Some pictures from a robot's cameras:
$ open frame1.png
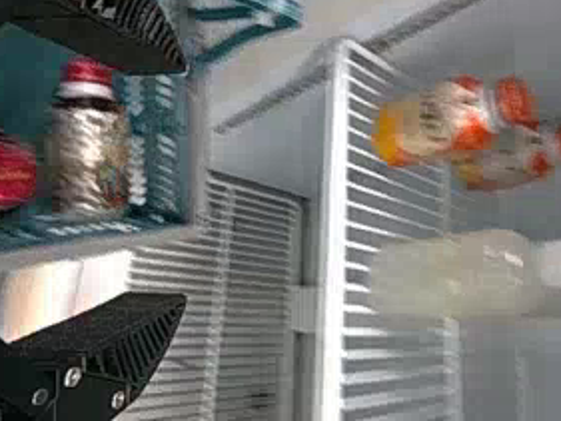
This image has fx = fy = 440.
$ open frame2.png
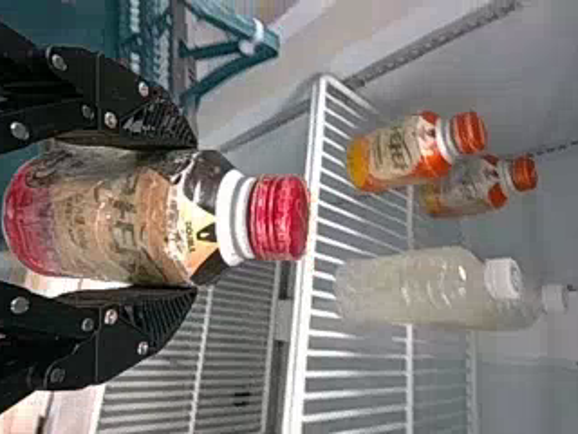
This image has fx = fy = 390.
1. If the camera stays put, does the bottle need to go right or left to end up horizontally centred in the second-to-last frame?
Left
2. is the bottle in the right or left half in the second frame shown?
Right
